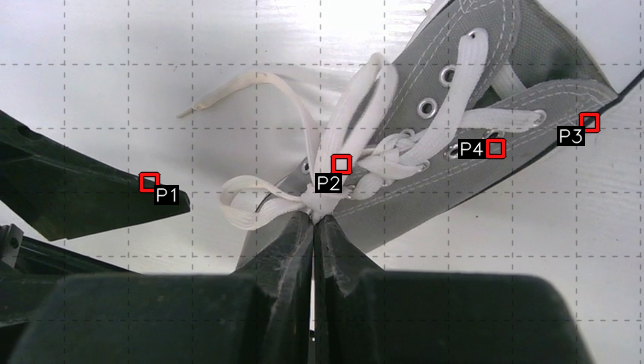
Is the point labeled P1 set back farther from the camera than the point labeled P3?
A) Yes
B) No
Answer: A
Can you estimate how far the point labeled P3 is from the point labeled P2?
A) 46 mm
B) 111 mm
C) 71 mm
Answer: B
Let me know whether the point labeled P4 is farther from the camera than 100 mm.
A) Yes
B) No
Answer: A
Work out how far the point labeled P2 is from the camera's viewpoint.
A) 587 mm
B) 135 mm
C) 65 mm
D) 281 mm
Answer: B
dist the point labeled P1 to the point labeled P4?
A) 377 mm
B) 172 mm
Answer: B
